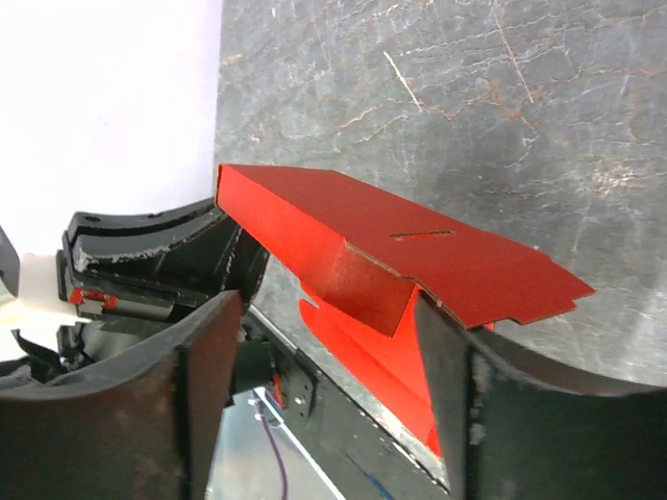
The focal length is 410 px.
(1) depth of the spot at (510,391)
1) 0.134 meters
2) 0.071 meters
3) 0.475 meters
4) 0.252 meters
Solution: 2)
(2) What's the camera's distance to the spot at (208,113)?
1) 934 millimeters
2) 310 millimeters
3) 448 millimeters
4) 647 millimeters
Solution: 4)
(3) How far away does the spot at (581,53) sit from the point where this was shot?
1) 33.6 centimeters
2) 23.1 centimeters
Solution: 2)
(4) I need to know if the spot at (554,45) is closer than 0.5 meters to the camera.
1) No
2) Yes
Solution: 2)
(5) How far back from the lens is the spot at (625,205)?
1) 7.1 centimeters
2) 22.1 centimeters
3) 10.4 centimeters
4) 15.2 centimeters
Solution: 2)
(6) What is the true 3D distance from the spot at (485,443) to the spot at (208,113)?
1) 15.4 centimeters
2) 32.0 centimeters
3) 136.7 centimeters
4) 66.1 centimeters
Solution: 4)
